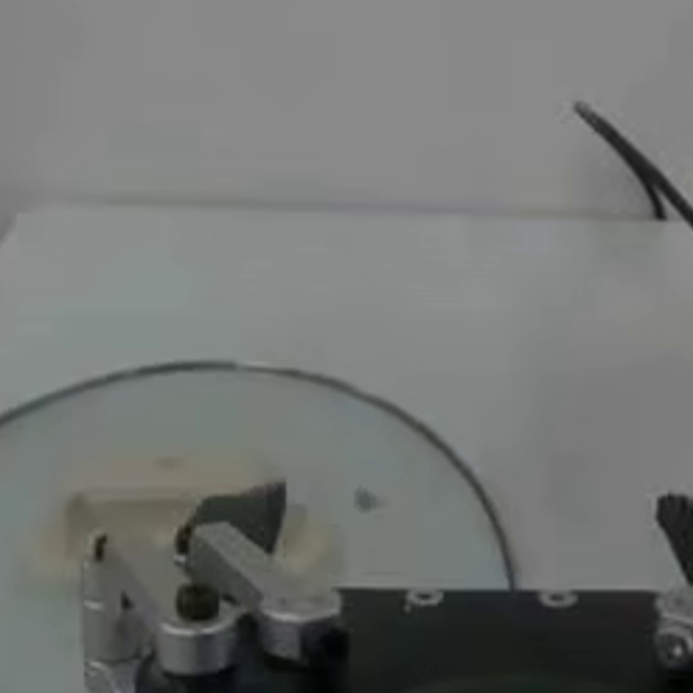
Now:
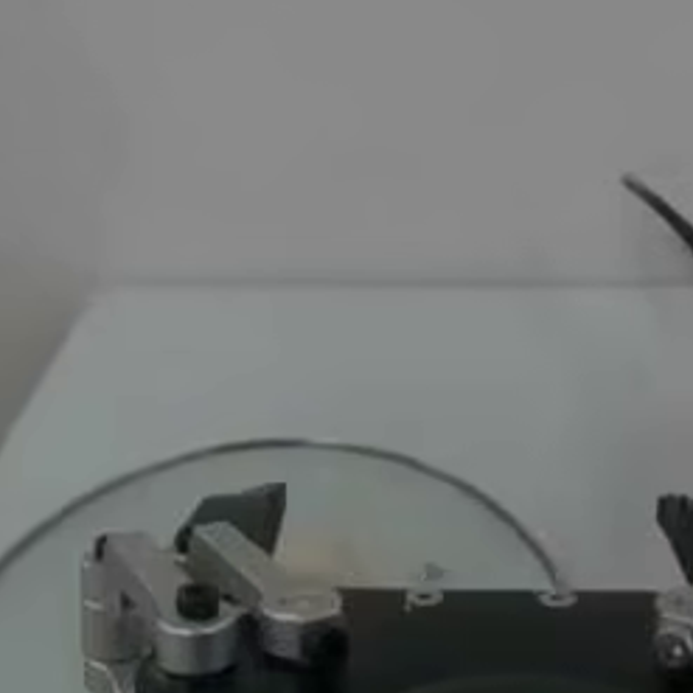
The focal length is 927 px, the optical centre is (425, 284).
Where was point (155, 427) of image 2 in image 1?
[82, 347]
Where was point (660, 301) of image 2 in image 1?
[606, 234]
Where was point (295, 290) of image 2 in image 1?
[235, 212]
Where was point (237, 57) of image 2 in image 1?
out of view
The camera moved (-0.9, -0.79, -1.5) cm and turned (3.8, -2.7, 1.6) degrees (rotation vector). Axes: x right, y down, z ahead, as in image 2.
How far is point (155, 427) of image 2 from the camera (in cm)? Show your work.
Same point in image 1: (82, 347)
Lens distortion: small
Without the rotation = (82, 347) rotated by (-3.8, 2.7, -1.6) degrees = (131, 417)
Shift in x = 131 - 155 = -24 px
Pixels from centre = 131 - 425 = -294 px
Depth = (focal length * move right - pixels from centre * move ahead) / shift = (927 * (-0.9) - (-294) * (-1.5)) / (-24) = (-834.3 - 441) / (-24) = -1275.3 / (-24) = 53.1 cm
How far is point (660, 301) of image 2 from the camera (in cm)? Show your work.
Same point in image 1: (606, 234)
Lens distortion: small
Without the rotation = (606, 234) rotated by (-3.8, 2.7, -1.6) degrees = (651, 290)
Shift in y = 290 - 301 = -11 px
Pixels from centre = 290 - 284 = 6 px
Depth = (focal length * move down - pixels from centre * move ahead) / shift = (927 * (-0.79) - 6 * (-1.5)) / (-11) = (-732.33 - (-9)) / (-11) = -723.33 / (-11) = 65.8 cm
